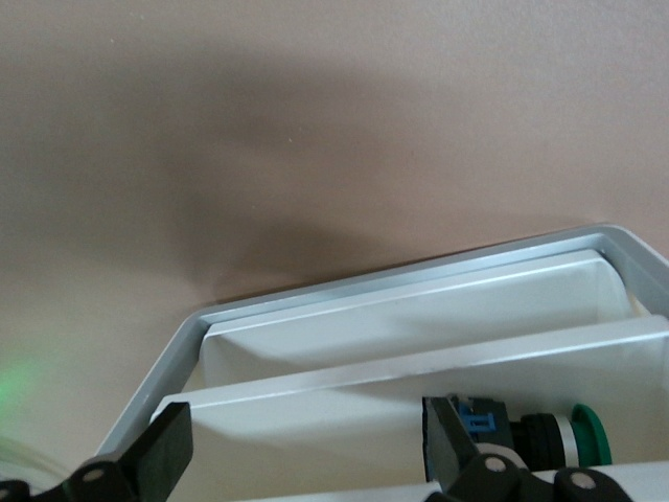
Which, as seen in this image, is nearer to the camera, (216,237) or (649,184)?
(649,184)

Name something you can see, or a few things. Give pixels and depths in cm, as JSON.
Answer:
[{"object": "green-capped button", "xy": [558, 439], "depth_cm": 16.5}]

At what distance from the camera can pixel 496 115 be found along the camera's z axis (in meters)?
0.207

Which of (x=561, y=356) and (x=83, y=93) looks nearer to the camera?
(x=561, y=356)

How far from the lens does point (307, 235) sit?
0.257m

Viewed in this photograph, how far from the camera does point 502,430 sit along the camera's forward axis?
17.4cm

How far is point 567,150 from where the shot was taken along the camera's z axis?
0.211m

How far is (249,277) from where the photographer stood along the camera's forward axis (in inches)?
11.04

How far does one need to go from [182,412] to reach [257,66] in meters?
0.167

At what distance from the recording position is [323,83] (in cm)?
20.9

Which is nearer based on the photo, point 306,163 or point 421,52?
point 421,52

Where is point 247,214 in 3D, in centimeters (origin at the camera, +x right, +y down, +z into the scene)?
(-5.7, -2.6, 25.4)

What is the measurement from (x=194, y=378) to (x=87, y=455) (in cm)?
27.1

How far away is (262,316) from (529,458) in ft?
0.568

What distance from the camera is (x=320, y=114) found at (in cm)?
21.7

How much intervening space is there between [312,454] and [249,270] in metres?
0.123

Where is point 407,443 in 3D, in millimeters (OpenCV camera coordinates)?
(36, 97, 207)

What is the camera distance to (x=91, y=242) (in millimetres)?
280
